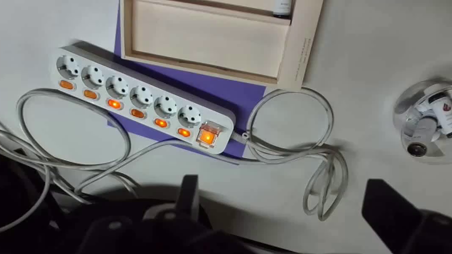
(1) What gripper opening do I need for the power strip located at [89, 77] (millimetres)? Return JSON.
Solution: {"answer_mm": 78}
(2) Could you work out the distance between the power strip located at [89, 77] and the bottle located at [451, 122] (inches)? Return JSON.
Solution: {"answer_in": 21.8}
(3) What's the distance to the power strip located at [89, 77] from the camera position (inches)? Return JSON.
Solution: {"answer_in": 20.4}
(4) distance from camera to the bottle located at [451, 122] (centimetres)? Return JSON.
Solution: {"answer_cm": 43.0}
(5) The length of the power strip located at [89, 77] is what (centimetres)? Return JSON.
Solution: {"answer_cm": 31.4}
